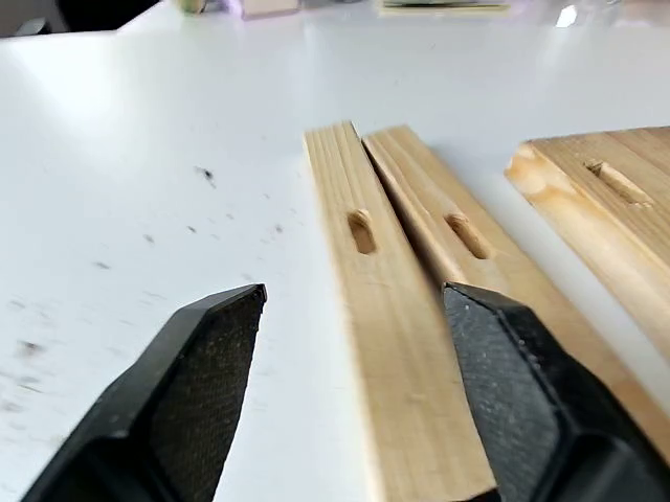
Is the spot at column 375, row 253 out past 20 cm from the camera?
no

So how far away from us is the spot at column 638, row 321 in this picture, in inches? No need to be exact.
Roughly 5 in from the viewpoint.

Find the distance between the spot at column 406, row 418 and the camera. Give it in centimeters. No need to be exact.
Approximately 9 cm.

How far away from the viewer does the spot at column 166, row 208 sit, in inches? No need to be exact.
That's 7 in.

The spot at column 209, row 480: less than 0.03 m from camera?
no

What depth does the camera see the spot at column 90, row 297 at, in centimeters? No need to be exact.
The spot at column 90, row 297 sits about 14 cm away.

